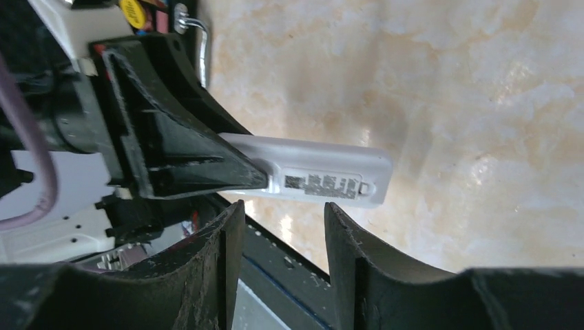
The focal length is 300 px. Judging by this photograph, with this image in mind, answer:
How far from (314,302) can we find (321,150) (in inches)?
9.88

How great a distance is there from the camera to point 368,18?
0.24 m

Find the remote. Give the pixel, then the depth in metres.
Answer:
(324, 180), 0.204 metres

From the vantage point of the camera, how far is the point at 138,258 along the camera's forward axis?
860mm

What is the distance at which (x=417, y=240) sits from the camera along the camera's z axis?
0.26 m

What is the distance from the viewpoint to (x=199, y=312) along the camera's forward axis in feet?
0.23

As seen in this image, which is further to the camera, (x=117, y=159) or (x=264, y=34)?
(x=264, y=34)

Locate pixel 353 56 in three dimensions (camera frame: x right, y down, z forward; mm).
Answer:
(54, -97, 260)

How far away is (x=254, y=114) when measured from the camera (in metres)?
0.38

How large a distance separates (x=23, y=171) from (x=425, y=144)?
318mm

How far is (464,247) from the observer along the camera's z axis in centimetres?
23.0

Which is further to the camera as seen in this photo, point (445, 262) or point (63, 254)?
point (63, 254)

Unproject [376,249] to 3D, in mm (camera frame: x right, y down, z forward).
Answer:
(25, 24, 88)

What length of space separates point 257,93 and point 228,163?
184 mm

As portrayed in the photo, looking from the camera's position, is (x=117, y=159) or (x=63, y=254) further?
(x=63, y=254)

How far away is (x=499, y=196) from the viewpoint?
0.20 meters

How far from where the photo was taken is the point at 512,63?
183mm

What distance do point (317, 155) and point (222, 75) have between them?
262 millimetres
